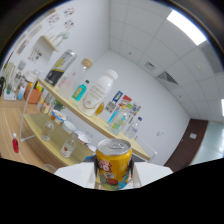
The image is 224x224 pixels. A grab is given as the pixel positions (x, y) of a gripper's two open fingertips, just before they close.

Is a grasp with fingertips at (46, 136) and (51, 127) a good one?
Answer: Yes

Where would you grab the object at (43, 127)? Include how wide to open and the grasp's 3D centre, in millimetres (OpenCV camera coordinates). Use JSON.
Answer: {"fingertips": [[39, 126], [56, 134]], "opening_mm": 72, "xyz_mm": [-217, 61, 231]}

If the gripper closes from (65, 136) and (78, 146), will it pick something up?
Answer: Yes

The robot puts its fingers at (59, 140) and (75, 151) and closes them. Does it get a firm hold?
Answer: No

